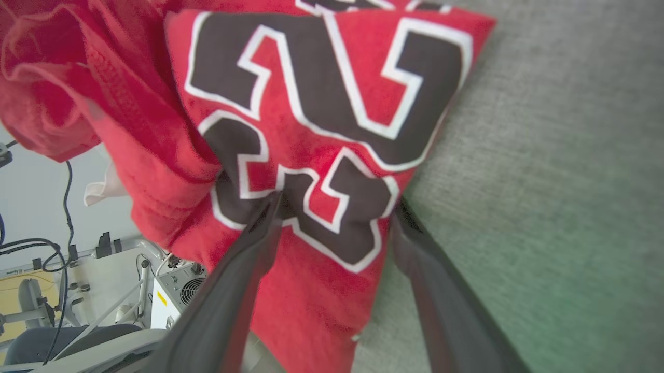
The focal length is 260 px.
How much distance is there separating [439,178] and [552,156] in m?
0.029

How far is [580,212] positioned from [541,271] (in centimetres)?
2.0

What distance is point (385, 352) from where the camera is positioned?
111mm

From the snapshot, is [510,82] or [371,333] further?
[371,333]

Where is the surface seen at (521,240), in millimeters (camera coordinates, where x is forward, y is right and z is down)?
(72, 55, 17)

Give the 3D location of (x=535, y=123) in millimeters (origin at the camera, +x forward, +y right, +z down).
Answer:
(65, 53, -15)

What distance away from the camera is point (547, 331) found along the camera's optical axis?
72 millimetres

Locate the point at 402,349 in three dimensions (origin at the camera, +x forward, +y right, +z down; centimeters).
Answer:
(10.5, 3.0, 7.0)

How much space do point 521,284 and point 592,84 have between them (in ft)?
0.185

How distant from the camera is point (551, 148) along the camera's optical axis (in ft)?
0.209

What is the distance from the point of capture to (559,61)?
6.0 centimetres

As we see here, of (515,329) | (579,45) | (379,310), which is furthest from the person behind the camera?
(379,310)

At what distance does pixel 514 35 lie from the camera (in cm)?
6.4

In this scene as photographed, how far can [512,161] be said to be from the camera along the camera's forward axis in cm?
6.9

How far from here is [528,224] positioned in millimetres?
70

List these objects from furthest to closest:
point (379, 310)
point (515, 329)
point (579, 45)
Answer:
point (379, 310)
point (515, 329)
point (579, 45)

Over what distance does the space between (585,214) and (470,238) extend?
0.095ft

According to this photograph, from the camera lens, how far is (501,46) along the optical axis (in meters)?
0.066

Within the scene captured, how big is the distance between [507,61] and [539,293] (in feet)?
0.218

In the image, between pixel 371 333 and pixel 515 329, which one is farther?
pixel 371 333

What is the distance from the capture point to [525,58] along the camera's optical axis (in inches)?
2.50
